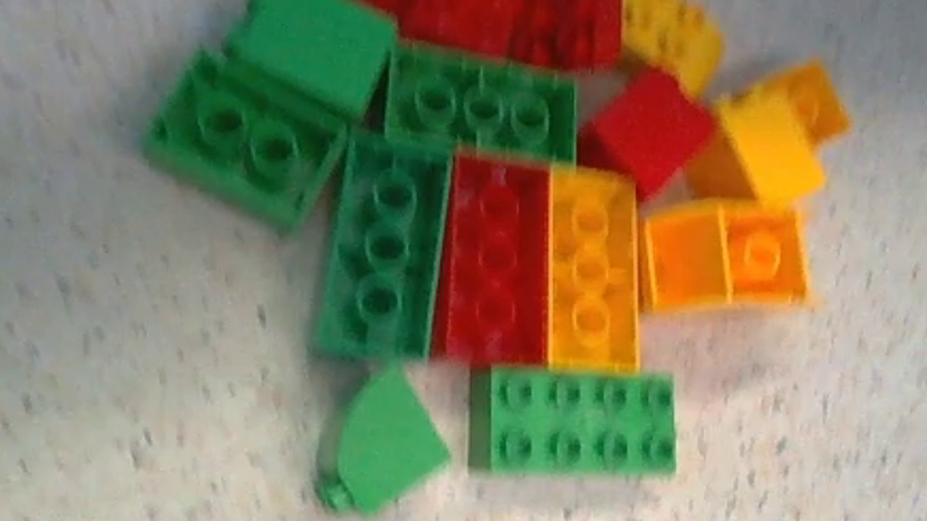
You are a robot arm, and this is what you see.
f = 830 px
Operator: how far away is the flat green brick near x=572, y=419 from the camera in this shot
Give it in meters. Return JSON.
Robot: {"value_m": 0.253}
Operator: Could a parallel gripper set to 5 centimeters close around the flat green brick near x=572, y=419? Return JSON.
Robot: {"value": true}
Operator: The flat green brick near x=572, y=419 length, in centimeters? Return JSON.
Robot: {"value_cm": 6.6}
